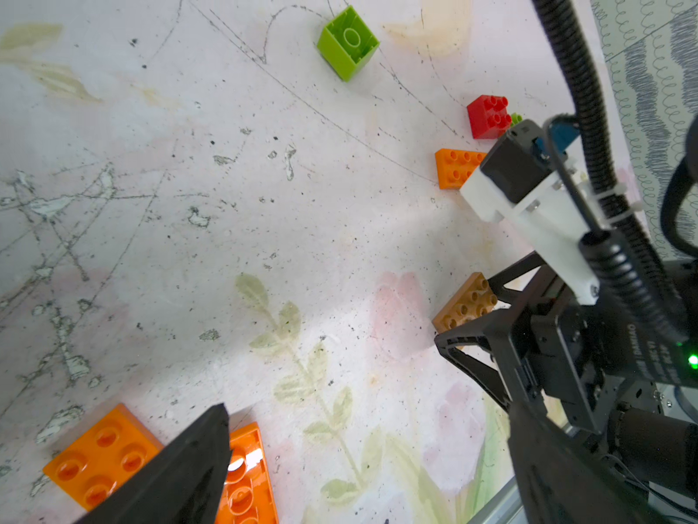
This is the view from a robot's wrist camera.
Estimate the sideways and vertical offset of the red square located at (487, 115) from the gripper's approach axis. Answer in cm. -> The gripper should go 10.9cm to the right and 7.2cm up.
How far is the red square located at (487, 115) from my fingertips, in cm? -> Estimated at 27.1cm.
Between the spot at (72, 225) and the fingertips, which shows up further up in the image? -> In the image, the spot at (72, 225) appears further up.
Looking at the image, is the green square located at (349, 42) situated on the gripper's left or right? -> I'm going with left.
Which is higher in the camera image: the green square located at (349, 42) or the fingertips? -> In the camera image, the green square located at (349, 42) appears higher than the fingertips.
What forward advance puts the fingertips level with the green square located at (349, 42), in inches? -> About 7.4in, forward only.
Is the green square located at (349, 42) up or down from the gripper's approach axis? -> Move the gripper up.
